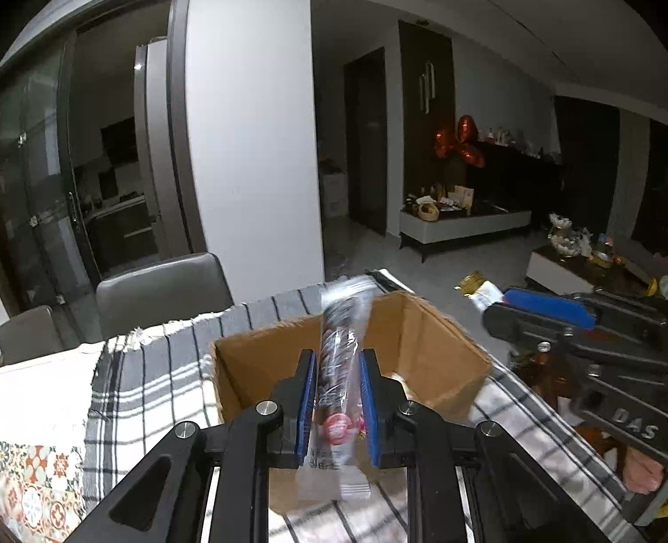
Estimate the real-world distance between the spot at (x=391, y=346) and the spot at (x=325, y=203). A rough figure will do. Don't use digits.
three hundred twenty-eight centimetres
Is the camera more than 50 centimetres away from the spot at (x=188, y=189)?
yes
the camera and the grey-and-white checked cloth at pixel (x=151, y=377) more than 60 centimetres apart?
no
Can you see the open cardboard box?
yes
